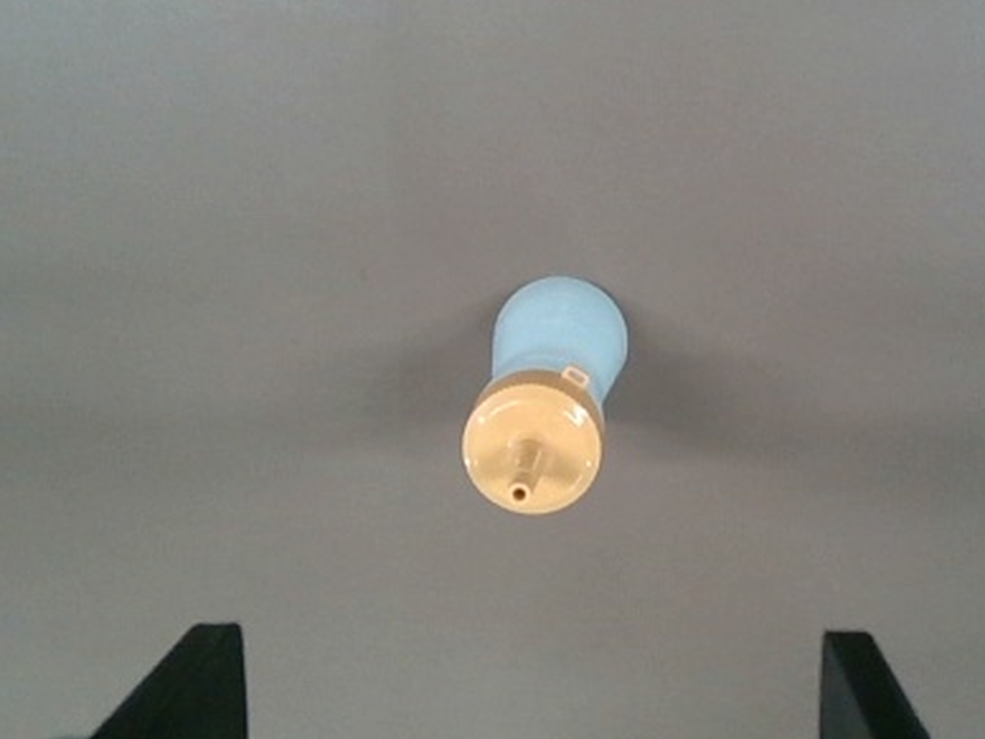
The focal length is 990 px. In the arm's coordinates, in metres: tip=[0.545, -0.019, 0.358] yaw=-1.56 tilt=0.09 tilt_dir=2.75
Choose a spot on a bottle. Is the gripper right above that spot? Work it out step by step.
Bottle: pixel (544, 389)
Where the gripper would land: (601, 272)
Error right in the picture ~ -0.016 m
Error up in the picture ~ -0.015 m
Picture right, in the arm's axes = (cos(yaw), sin(yaw)) = (cos(-1.56), sin(-1.56)) = (0.011, -1.000)
Picture up, in the arm's axes = (-sin(yaw), cos(yaw)) = (1.000, 0.011)
Move = error right * picture right + error up * picture up = -0.016 * (0.011, -1.000) + (-0.015) * (1.000, 0.011) = (-0.015, 0.016) m
Goal = tip + move = (0.545, -0.019) + (-0.015, 0.016) = (0.530, -0.003) m
Length of the move = sqrt((-0.015)**2 + 0.016**2) = 0.022 m
Lined up (within 0.02 m)? 0.022 >= 0.02, so no
